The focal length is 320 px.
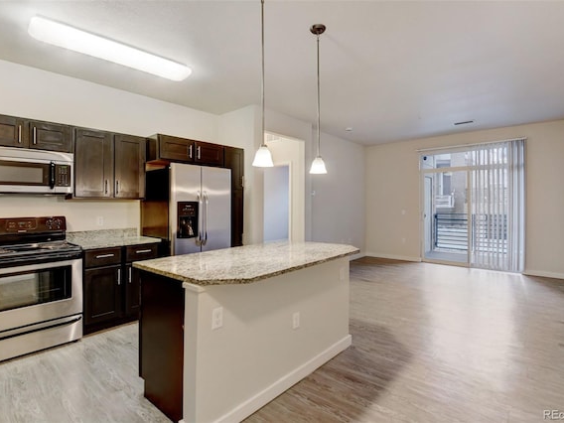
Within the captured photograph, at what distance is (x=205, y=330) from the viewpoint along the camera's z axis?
1786mm

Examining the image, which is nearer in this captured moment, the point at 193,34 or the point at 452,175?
the point at 193,34

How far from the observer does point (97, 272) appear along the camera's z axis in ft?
10.8

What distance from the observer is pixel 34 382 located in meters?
2.43

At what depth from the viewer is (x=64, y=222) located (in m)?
3.53

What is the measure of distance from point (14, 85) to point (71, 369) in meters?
2.88

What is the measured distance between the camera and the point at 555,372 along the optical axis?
8.02 ft

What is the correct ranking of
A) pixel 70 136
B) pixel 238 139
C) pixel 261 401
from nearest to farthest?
pixel 261 401, pixel 70 136, pixel 238 139

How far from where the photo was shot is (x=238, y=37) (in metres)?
2.82

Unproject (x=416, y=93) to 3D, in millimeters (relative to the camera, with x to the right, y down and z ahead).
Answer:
(1809, -1578, 4180)

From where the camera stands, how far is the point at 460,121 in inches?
218

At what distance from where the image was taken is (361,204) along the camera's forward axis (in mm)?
7743

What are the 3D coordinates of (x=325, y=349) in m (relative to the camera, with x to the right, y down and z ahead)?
(0.37, 1.18, 2.69)

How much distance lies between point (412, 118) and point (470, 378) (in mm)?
4226

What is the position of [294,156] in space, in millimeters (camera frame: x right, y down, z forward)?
(239, -1027, 5871)

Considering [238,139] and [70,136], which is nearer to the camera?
[70,136]

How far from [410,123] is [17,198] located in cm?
578

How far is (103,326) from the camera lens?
3.39m

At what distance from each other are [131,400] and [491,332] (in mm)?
3373

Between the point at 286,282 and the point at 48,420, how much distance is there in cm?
171

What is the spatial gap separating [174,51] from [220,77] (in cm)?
70

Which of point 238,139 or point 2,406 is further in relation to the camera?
point 238,139

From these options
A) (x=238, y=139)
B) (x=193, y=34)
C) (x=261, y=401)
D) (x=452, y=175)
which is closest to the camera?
(x=261, y=401)
